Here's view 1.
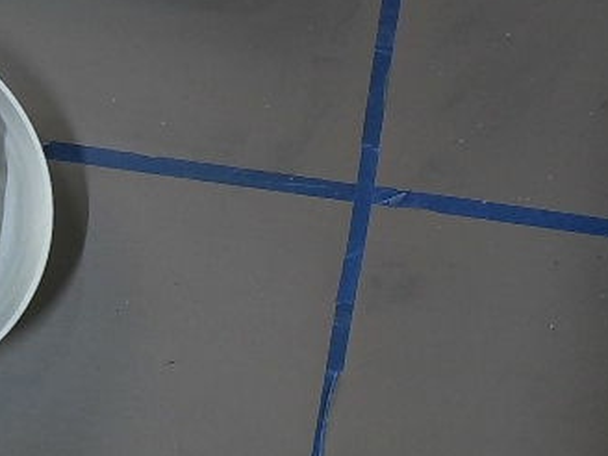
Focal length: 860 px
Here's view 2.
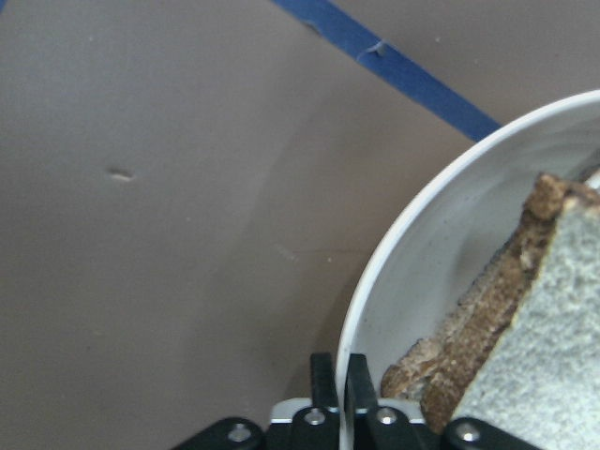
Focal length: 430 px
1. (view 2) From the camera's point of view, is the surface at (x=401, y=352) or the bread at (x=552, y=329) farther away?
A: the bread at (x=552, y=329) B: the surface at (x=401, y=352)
B
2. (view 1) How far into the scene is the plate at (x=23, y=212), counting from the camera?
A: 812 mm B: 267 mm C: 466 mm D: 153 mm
C
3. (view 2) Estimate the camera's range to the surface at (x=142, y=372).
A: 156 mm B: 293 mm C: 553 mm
A
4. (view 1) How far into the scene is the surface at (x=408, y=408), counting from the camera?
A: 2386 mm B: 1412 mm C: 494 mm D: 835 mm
C
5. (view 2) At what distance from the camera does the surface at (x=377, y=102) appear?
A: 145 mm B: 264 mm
A
